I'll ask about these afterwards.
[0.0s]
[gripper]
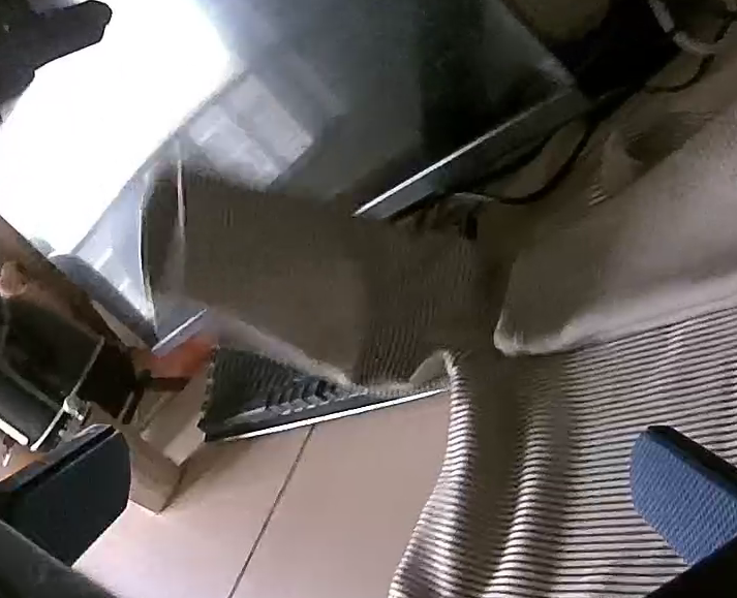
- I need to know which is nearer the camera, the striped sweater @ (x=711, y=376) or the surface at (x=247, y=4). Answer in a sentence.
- It looks like the striped sweater @ (x=711, y=376) is nearer.
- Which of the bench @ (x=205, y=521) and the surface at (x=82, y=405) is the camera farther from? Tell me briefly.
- The surface at (x=82, y=405).
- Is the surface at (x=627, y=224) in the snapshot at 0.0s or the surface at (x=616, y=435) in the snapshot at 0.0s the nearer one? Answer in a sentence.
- Pretty sure it's the surface at (x=616, y=435) in the snapshot at 0.0s.
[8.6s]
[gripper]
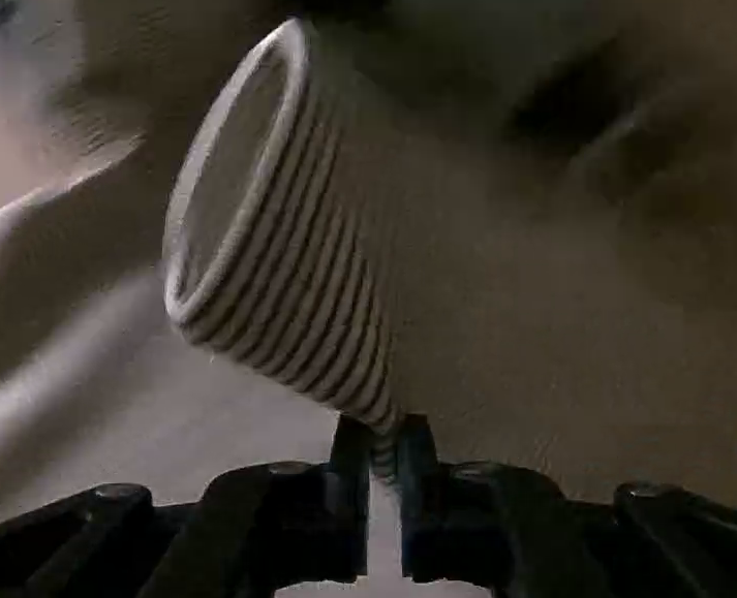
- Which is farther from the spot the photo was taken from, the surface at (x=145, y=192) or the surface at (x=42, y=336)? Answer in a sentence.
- It would be the surface at (x=145, y=192).
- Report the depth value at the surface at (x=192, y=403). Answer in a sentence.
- It's 261 millimeters away.
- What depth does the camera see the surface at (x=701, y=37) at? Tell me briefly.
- 400 millimeters, roughly.
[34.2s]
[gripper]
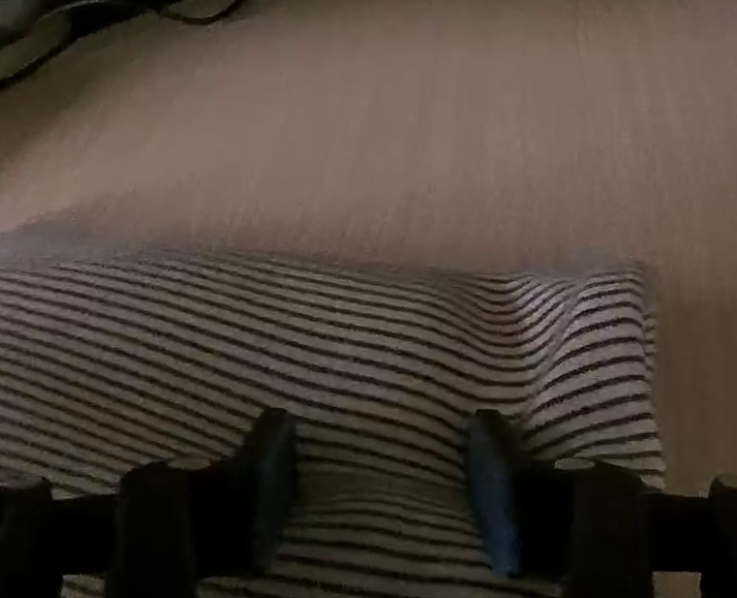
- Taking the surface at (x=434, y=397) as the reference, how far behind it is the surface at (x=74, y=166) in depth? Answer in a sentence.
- Depth difference is 188 millimeters.
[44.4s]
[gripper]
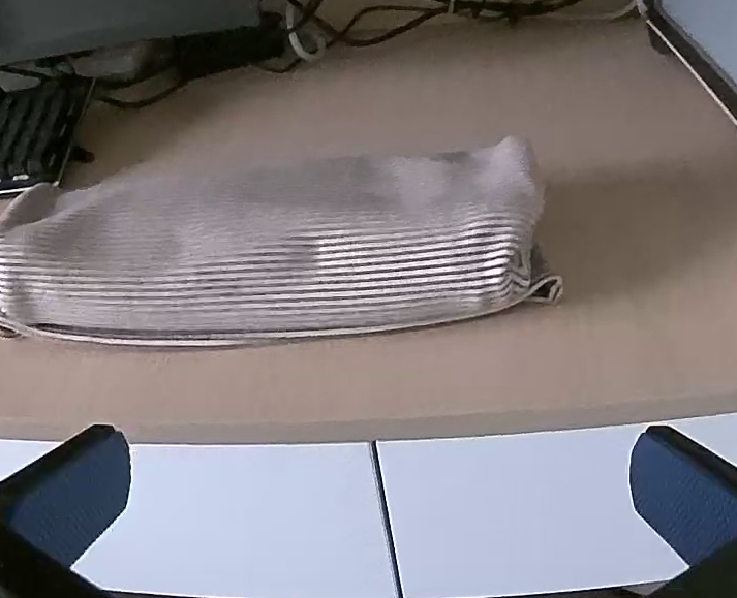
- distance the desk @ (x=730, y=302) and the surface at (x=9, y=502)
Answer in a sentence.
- The distance is about 389 millimeters.
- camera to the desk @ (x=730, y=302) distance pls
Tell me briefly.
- Roughly 394 millimeters from the viewpoint.
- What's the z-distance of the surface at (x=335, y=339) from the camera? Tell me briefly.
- Looks like 408 millimeters.
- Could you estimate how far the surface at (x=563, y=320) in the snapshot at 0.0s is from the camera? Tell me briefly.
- About 422 millimeters.
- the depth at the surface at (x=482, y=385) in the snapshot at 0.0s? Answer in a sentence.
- It's roughly 431 millimeters from the lens.
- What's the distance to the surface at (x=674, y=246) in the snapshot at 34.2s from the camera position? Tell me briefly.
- Looks like 238 millimeters.
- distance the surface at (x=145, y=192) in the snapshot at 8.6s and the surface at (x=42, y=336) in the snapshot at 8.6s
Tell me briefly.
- Just about 82 millimeters.
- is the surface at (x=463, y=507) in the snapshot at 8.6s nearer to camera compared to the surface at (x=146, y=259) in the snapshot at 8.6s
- yep
